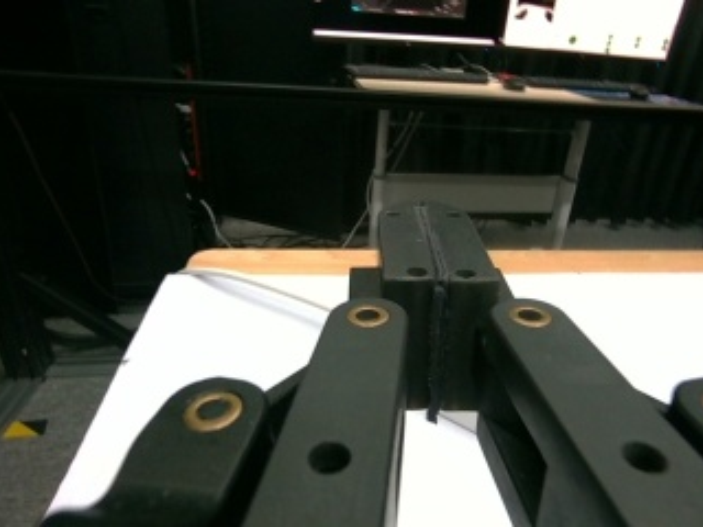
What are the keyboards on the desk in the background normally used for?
Typing on a computer

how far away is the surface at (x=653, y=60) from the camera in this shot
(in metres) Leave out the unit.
1.68

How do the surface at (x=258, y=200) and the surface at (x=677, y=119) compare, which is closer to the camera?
surface at (x=677, y=119)

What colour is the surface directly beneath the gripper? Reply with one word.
White

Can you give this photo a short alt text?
Black robot gripper over a white tabletop

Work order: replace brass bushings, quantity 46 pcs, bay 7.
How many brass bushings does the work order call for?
The work order calls for 46 pcs of brass bushings.

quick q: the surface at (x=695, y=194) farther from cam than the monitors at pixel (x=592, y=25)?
Yes

